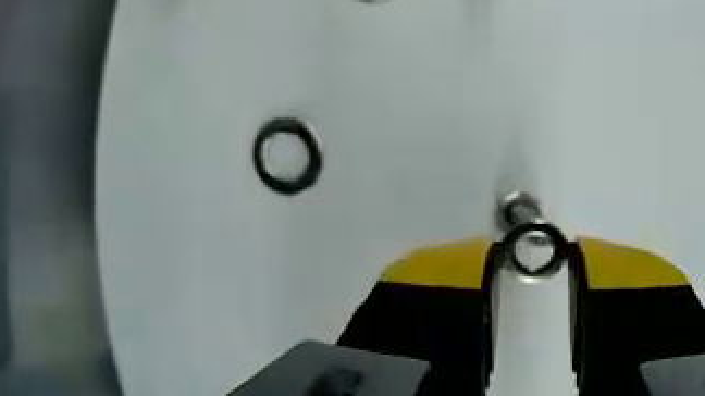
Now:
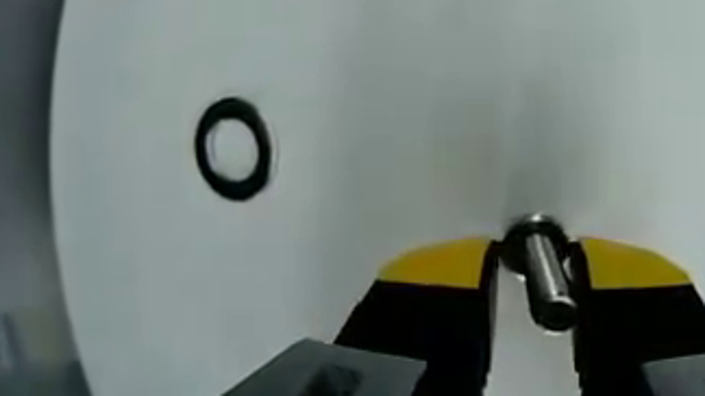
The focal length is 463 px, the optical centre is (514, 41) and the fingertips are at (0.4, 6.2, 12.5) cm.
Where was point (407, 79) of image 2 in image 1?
[422, 106]
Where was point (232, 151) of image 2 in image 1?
[285, 158]
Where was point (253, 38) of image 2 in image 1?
[300, 72]
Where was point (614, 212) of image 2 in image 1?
[586, 215]
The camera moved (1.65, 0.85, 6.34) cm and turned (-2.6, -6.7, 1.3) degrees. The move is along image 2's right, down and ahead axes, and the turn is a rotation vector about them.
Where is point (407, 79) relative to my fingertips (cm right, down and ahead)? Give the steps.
Same point in image 1: (422, 106)
Lens distortion: small
Without the rotation = (422, 106) rotated by (2.6, 6.7, -1.3) degrees = (479, 85)
Disparity in x = 479 − 407 = 72 px
Pixels from centre = 479 − 514 = -35 px
Depth = (focal length × move right − pixels from centre × move ahead) ÷ disparity = (463 × 1.65 − (-35) × 6.34) ÷ 72 = (763.95 − (-221.9)) ÷ 72 = 985.85 ÷ 72 = 13.7 cm
Right of the camera = (x − centre x) × depth ÷ focal length = (407 − 514) × 13.7 ÷ 463 = -3.2 cm
Down from the camera = (y − centre y) × depth ÷ focal length = (79 − 41) × 13.7 ÷ 463 = 1.1 cm
Offset = (right, down, depth) − fingertips = (-3.2, 1.1, 13.7) − (0.4, 6.2, 12.5) = (-3.6, -5.1, 1.2) cm
Between the fingers? no
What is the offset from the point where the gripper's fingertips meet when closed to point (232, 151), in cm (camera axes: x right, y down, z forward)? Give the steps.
Same point in image 1: (285, 158)
Lens distortion: too large to triangulate
Estimated depth ≈ 13.5 cm
Right of the camera ≈ -9.7 cm
Down from the camera ≈ 3.8 cm
Offset = (right, down, depth) − fingertips = (-9.7, 3.8, 13.5) − (0.4, 6.2, 12.5) = (-10.1, -2.4, 1.0) cm
Between the fingers? no
